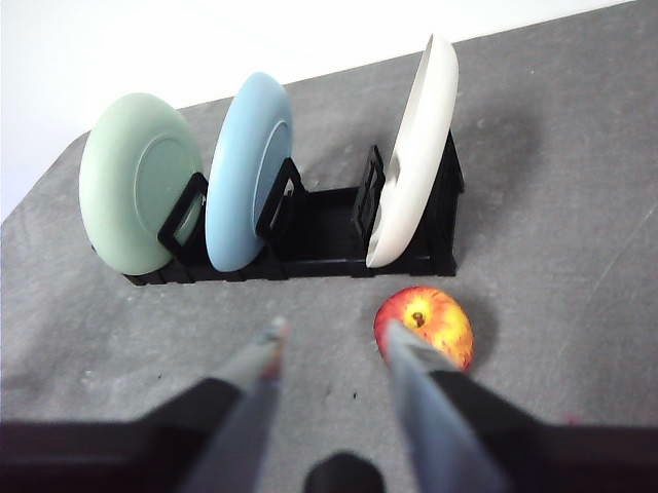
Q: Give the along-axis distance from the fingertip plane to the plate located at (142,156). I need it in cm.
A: Approx. 34.7 centimetres.
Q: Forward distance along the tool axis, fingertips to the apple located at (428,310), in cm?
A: 17.7 centimetres along the approach axis.
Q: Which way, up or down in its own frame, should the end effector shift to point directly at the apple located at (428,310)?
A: Go down.
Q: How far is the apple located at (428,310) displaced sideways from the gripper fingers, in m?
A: 0.066 metres right, more or less.
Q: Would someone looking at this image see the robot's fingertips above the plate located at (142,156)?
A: No.
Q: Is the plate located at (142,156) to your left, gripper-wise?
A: Yes.
